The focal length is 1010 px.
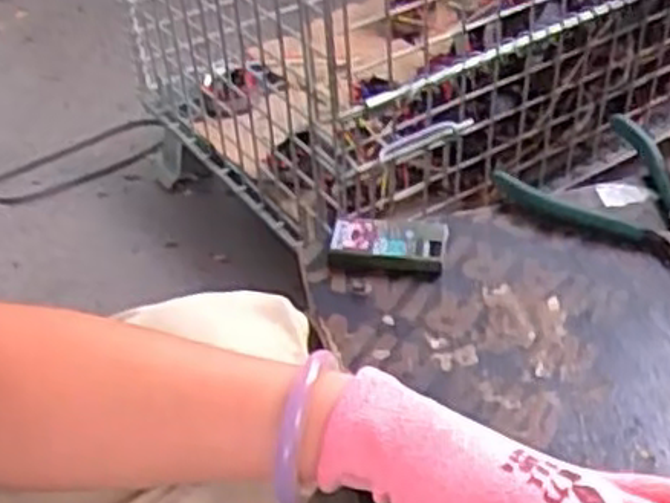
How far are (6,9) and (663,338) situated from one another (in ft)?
6.158

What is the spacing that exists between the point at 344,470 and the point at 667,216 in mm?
292

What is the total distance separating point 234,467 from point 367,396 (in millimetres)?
68

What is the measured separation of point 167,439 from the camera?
432mm

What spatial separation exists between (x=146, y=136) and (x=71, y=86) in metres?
0.307

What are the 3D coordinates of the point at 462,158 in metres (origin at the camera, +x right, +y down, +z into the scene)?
(0.159, -0.116, 1.256)

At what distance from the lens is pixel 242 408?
0.425 metres

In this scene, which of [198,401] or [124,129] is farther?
[124,129]

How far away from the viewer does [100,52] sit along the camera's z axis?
6.472 ft

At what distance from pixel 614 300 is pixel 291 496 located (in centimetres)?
22.8

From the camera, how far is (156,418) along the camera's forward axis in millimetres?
429

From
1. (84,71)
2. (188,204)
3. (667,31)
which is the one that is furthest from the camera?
(84,71)

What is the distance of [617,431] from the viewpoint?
1.608ft

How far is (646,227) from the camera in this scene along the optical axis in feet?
1.940

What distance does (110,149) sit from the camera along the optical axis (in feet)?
5.566

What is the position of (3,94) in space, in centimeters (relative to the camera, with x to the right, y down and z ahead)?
(-61.6, -29.4, 193.0)

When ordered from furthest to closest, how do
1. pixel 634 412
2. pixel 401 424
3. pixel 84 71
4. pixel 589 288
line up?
pixel 84 71, pixel 589 288, pixel 634 412, pixel 401 424

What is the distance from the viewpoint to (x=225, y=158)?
55.82 inches

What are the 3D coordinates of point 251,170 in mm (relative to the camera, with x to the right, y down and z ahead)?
(-112, -109, 1374)

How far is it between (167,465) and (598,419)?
0.693 ft

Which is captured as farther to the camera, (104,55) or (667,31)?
(104,55)

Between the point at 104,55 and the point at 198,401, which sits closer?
the point at 198,401

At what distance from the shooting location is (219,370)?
0.437 meters
